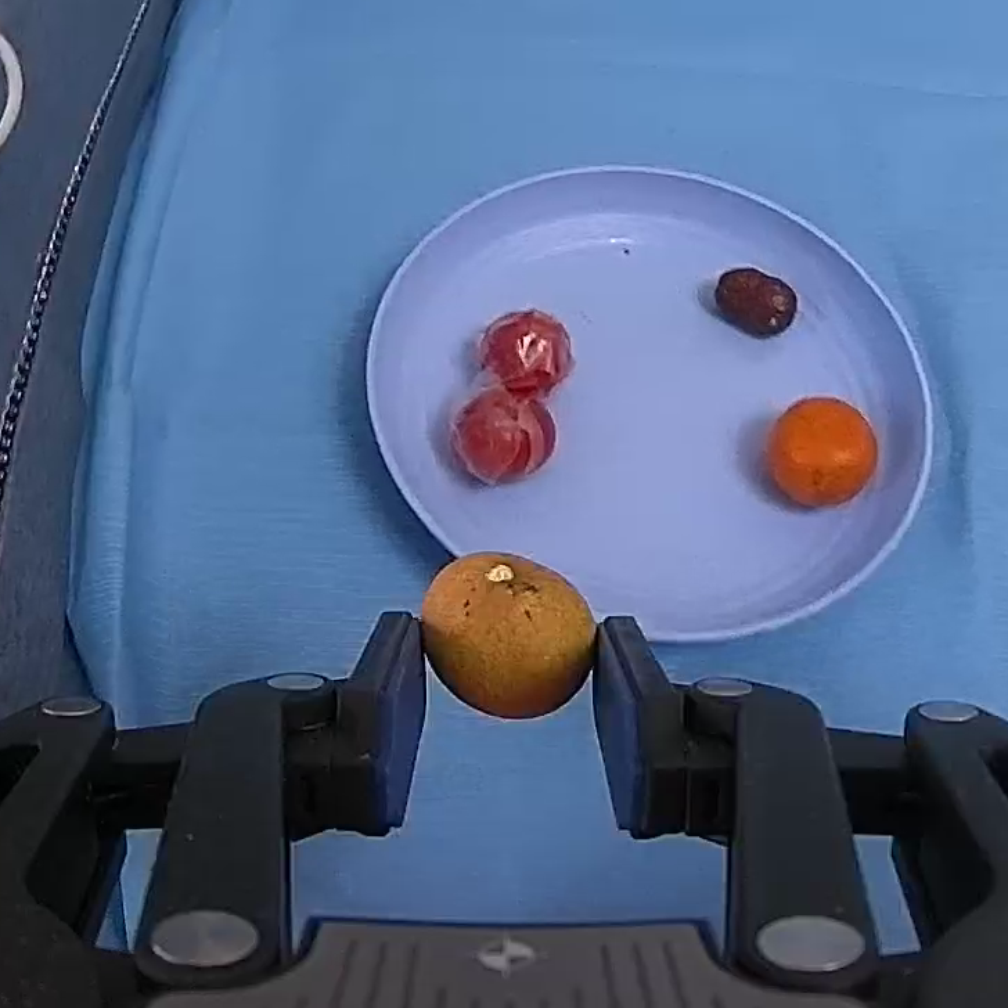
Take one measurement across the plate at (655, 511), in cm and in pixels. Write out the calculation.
Real span ≈ 19.6 cm
Edge pixels: (389, 283), (916, 508)
Span in the image = sqrt((916 - 389)^2 + (508 - 283)^2) = 573 px
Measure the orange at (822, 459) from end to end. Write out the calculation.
Real span ≈ 3.6 cm
Edge pixels: (822, 398), (822, 506)
Span in the image = 506 - 398 = 108 px
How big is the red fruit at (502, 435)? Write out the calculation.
Real span ≈ 3.2 cm
Edge pixels: (468, 470), (538, 400)
Span in the image = sqrt((538 - 468)^2 + (470 - 400)^2) = 99 px
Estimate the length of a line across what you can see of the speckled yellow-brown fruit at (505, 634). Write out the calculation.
Real span ≈ 2.3 cm
Edge pixels: (470, 705), (540, 565)
Span in the image = sqrt((540 - 470)^2 + (705 - 565)^2) = 157 px
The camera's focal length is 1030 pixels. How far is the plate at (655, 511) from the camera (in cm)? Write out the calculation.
Depth = focal length * real span / span in the image = 1030 * 19.6 / 573 = 35.2 cm
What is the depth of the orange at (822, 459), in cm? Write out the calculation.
Depth = focal length * real span / span in the image = 1030 * 3.6 / 108 = 34.3 cm
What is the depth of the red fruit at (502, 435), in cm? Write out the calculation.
Depth = focal length * real span / span in the image = 1030 * 3.2 / 99 = 33.3 cm
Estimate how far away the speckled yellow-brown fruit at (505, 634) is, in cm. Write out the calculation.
Depth = focal length * real span / span in the image = 1030 * 2.3 / 157 = 15.1 cm
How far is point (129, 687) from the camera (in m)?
0.284
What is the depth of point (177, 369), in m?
0.352
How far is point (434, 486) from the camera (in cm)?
33.1
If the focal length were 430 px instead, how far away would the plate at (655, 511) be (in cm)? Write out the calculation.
Depth = focal length * real span / span in the image = 430 * 19.6 / 573 = 14.7 cm
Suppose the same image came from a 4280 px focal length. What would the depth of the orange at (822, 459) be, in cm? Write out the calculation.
Depth = focal length * real span / span in the image = 4280 * 3.6 / 108 = 142.7 cm
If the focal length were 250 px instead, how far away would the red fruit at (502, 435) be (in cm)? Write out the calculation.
Depth = focal length * real span / span in the image = 250 * 3.2 / 99 = 8.1 cm
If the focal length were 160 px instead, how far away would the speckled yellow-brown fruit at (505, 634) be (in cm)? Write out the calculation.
Depth = focal length * real span / span in the image = 160 * 2.3 / 157 = 2.3 cm
